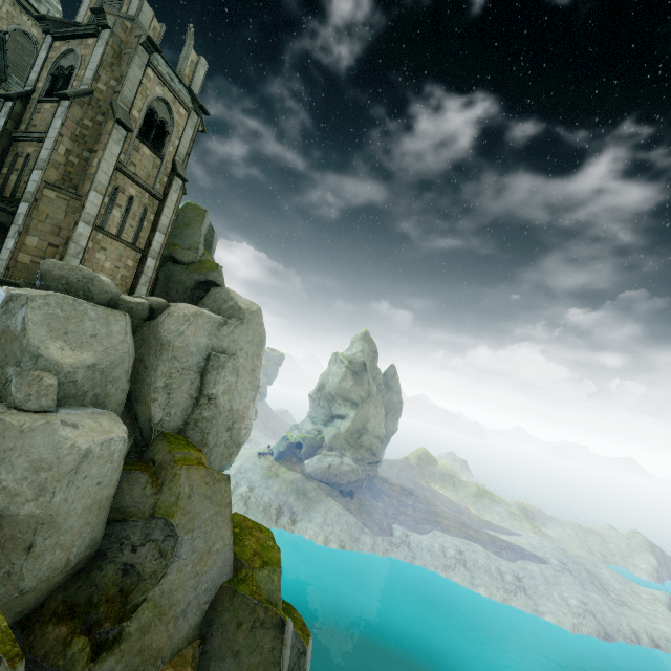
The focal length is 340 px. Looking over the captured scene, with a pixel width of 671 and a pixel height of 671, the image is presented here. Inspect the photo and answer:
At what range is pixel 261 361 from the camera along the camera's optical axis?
2322 cm

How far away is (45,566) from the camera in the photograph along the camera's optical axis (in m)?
10.8

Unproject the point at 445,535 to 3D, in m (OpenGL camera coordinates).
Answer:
(16.70, -30.44, -51.12)

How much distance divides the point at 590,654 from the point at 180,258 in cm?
6009

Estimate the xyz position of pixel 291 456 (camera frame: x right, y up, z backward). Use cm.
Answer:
(-740, -2061, -5709)

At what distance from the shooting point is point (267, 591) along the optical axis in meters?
16.4

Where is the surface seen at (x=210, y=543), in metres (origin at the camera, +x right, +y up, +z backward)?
(-5.57, -9.26, -14.92)

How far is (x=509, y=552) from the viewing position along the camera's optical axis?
50906mm

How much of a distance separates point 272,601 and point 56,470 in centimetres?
1183

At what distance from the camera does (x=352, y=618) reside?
122 ft

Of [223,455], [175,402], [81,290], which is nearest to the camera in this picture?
[81,290]

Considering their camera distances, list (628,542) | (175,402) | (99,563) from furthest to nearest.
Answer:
(628,542) → (175,402) → (99,563)

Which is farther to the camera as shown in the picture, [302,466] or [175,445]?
[302,466]

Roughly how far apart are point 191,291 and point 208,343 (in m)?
6.31

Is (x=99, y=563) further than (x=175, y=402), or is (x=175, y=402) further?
(x=175, y=402)

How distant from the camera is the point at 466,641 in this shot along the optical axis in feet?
118

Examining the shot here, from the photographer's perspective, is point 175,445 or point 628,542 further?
point 628,542

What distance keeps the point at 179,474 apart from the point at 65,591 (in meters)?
5.06

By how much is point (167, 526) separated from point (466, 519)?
62.7 meters

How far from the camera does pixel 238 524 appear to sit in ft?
61.0

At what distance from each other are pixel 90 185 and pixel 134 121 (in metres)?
4.80

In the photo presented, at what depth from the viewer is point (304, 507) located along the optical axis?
162 ft

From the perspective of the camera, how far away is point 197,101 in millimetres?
21141
